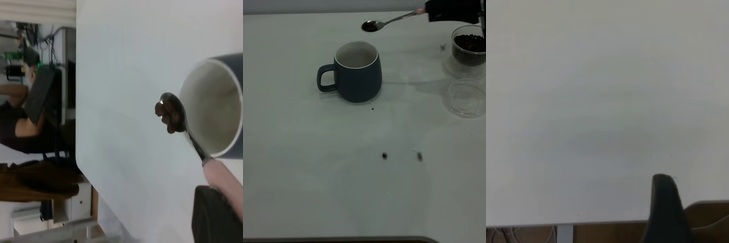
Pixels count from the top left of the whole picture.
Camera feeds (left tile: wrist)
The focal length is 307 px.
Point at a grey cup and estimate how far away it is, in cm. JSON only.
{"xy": [230, 103], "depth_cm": 26.6}
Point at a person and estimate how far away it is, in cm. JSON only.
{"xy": [3, 122], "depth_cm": 185.0}
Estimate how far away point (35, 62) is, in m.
1.709
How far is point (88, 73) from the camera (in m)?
0.757
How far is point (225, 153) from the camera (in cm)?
23.0
